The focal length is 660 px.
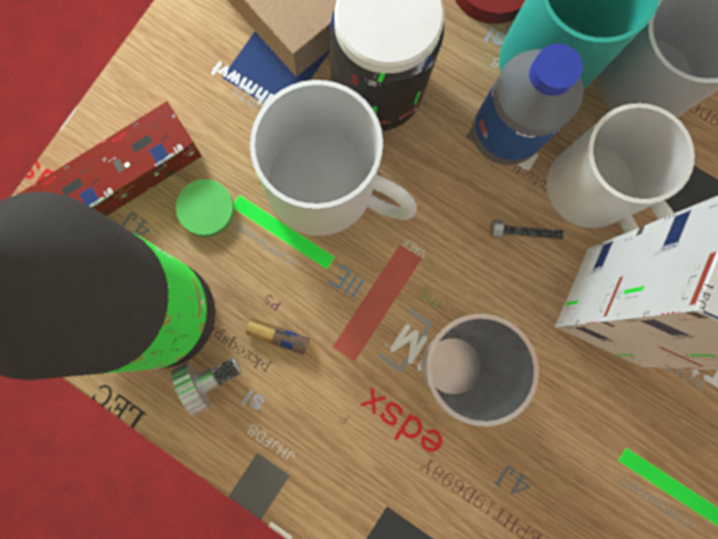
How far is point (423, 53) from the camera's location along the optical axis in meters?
0.429

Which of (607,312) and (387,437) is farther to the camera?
(387,437)

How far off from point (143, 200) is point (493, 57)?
317 mm

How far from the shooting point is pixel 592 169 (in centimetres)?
46.2

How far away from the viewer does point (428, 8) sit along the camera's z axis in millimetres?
431

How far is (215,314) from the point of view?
0.526m

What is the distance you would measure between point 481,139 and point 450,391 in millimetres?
200

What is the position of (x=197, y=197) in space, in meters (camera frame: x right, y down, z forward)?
(-0.131, -0.059, 0.526)

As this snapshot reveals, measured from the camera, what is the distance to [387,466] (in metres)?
0.518

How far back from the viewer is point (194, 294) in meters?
0.448

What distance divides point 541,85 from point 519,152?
0.287 ft

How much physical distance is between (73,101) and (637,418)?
1250 millimetres

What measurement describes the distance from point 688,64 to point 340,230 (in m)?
0.317

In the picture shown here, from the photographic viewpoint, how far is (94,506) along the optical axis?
1.250 m

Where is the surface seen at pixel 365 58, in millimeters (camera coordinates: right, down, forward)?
(4, -136, 426)

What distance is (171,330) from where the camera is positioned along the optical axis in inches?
15.53

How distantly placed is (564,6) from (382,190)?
23.6 cm

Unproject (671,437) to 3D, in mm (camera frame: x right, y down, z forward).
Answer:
(238, 128, 530)

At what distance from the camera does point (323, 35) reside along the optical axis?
1.717ft
